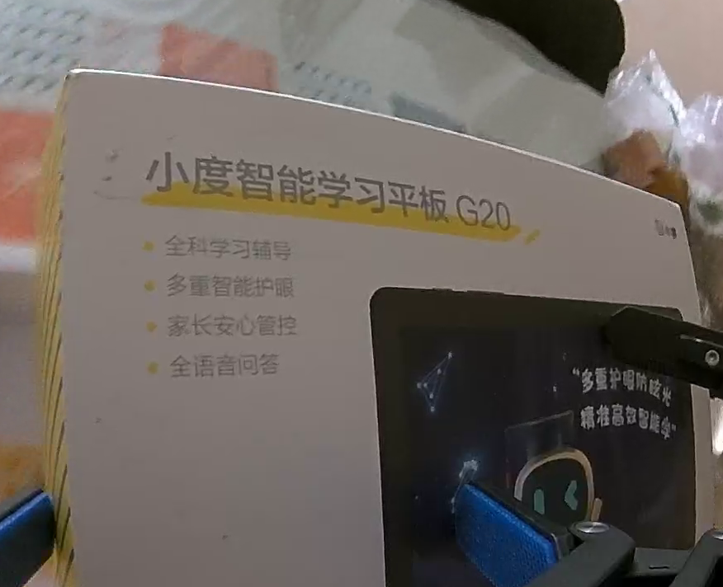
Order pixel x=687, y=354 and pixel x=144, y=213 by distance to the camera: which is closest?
pixel x=144, y=213

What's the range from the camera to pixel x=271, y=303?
13.7 cm

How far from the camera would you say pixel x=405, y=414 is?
14.6 cm

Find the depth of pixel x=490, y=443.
15.5 cm

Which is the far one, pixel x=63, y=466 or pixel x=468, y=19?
pixel x=468, y=19

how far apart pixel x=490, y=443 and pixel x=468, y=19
75.5 cm

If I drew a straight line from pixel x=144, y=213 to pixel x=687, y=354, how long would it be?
16.1 cm

